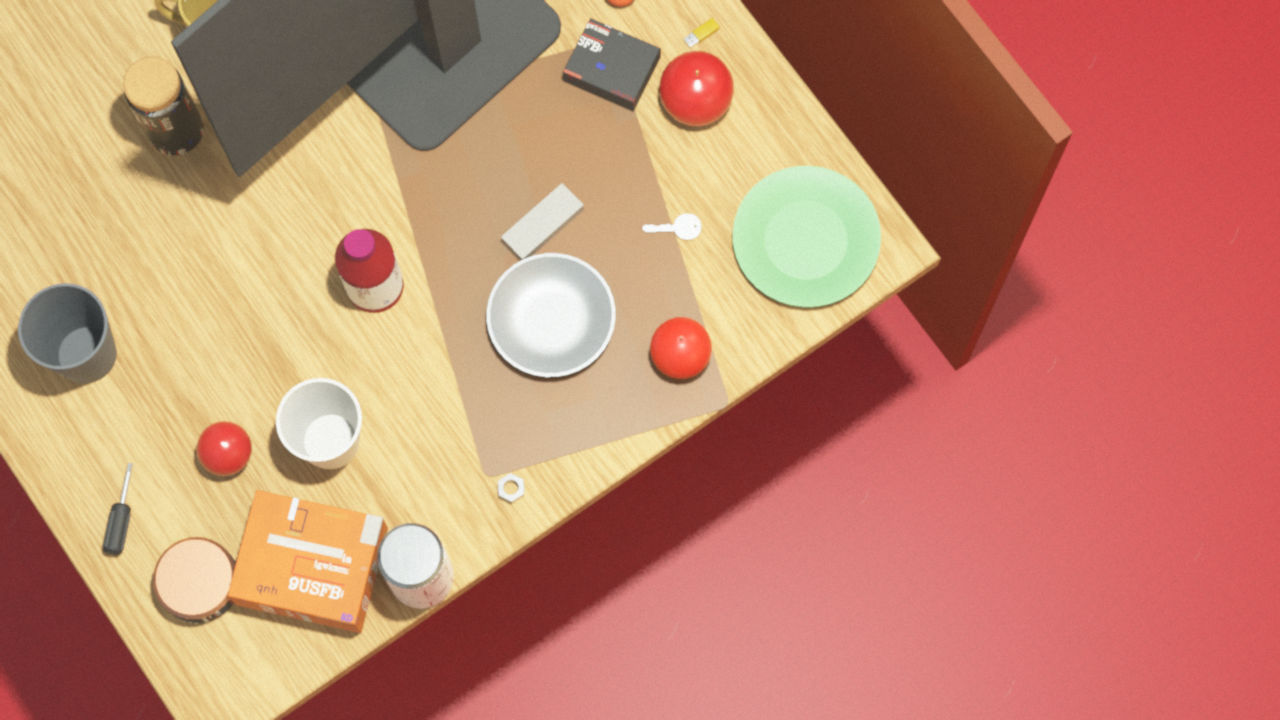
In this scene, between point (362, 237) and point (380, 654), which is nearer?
point (362, 237)

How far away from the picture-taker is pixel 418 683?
124.70 inches

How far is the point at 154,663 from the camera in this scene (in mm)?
2506

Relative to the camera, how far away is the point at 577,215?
262.7cm

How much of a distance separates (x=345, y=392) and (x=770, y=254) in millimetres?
477

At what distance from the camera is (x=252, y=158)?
98.77 inches

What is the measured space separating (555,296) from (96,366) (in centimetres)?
48.1

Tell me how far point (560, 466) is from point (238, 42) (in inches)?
22.48

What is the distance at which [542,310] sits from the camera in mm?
2597

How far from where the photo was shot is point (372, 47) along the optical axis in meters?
2.529

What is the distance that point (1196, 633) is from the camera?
3.177m

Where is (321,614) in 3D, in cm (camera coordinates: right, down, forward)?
(-31.9, 25.5, 246.1)

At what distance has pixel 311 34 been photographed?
2.390 metres

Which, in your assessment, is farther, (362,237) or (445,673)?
(445,673)

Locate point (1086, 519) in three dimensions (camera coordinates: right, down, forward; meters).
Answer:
(0.585, 0.209, 3.218)

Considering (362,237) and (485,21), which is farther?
(485,21)

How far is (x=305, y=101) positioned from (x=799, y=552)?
3.389 feet
